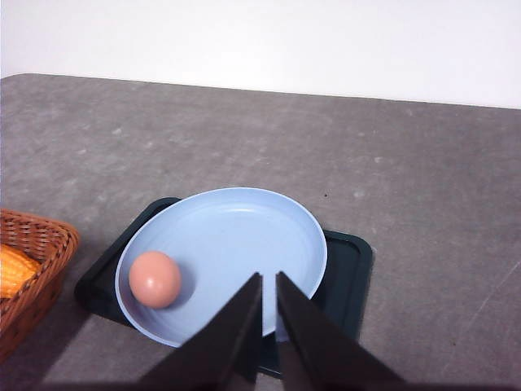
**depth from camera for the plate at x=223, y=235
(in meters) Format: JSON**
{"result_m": 0.401}

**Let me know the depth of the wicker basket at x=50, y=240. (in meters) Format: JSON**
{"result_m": 0.353}

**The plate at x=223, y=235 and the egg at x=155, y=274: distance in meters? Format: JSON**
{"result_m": 0.097}

